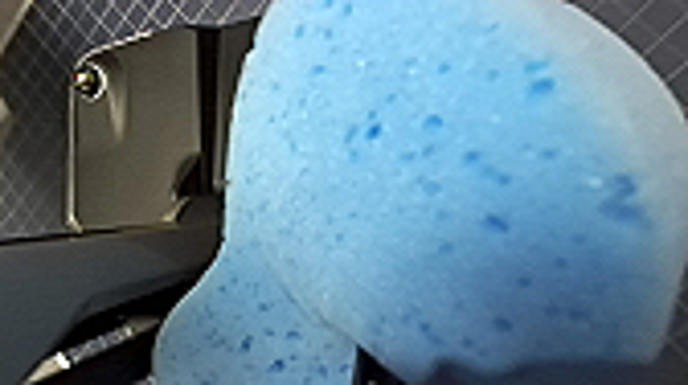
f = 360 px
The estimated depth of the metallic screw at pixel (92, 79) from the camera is 51 cm.
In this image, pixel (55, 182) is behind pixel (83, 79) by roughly 42 cm.
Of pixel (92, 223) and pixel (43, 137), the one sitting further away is pixel (43, 137).
